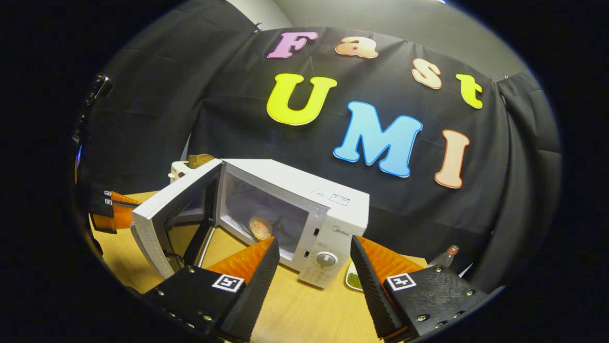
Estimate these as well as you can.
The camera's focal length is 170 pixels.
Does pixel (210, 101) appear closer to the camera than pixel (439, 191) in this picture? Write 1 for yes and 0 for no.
0
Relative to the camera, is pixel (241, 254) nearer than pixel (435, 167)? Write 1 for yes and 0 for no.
1
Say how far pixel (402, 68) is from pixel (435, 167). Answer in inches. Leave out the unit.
24.0
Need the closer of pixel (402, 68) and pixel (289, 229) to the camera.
pixel (289, 229)
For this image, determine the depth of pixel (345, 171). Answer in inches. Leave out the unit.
27.0
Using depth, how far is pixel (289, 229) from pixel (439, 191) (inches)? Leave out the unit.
26.2
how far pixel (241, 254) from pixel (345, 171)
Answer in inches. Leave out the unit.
24.6
